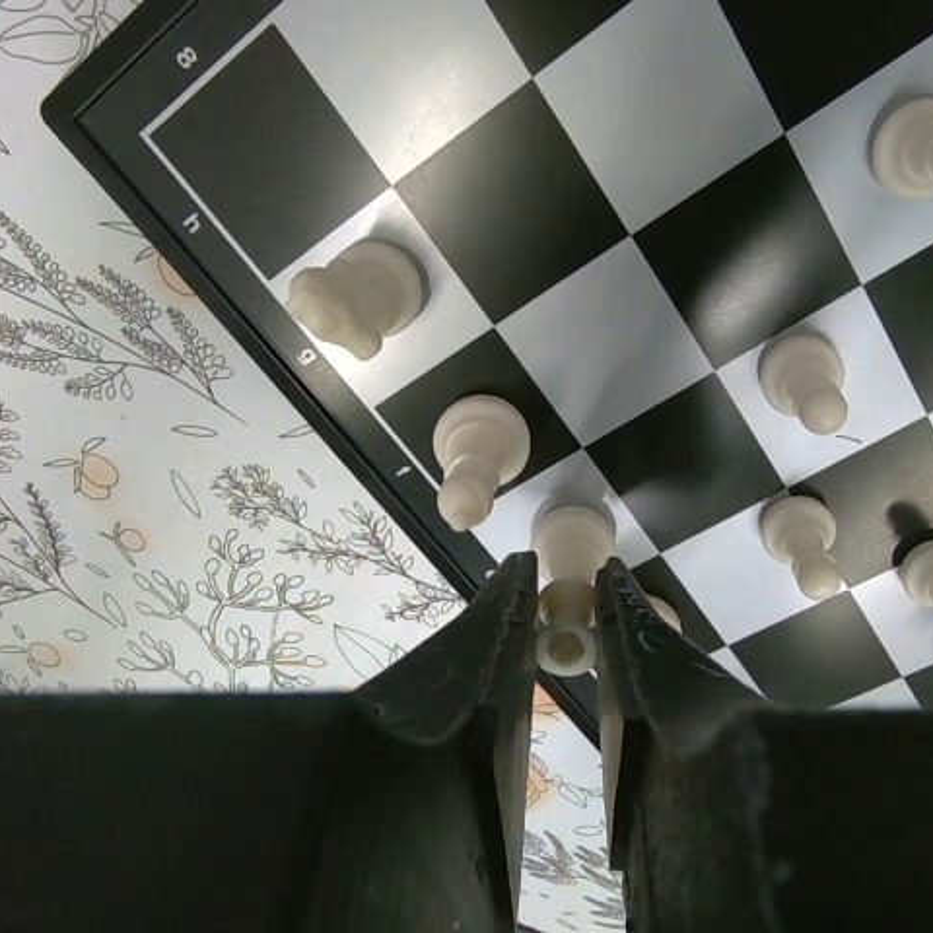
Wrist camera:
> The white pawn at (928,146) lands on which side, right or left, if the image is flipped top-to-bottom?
right
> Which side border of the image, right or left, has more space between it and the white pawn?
left
